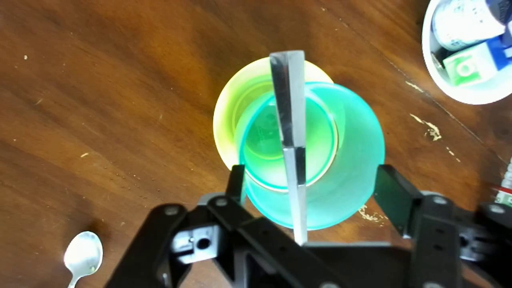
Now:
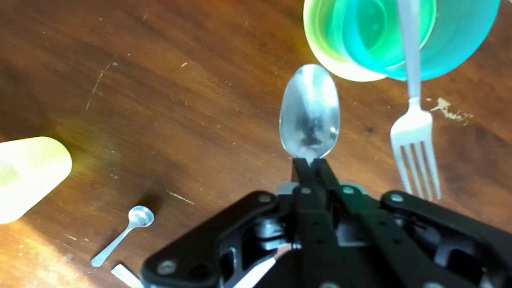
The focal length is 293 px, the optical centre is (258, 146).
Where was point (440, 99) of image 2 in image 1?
hidden
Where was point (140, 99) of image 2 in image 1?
[25, 191]
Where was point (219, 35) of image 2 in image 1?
[129, 127]
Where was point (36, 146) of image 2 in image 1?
out of view
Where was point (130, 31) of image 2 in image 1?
[19, 114]
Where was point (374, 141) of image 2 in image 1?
hidden
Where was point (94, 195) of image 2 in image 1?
out of view
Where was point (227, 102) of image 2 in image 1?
[134, 197]
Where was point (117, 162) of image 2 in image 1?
out of view
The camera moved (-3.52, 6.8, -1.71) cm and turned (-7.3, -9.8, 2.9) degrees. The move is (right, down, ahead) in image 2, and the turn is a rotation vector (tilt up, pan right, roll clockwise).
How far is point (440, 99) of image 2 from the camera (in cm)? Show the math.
In image 1: hidden, so can't triangulate
Depth by eye ≈ 33.6 cm
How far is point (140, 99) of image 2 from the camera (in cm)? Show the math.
In image 1: (25, 191)
Lens distortion: small
Corrected for the turn = (25, 191) rotated by (7.3, 9.8, -2.9) degrees = (101, 160)
Parallax in y = 160 - 99 = 61 px
Pixels from centre = 160 - 146 = 14 px
Depth = (focal length × move down - pixels from centre × move ahead) / parallax = (293 × 6.8 - 14 × (-1.71)) / 61 = (1992.4 - (-23.94)) / 61 = 2016.34 / 61 = 33.1 cm
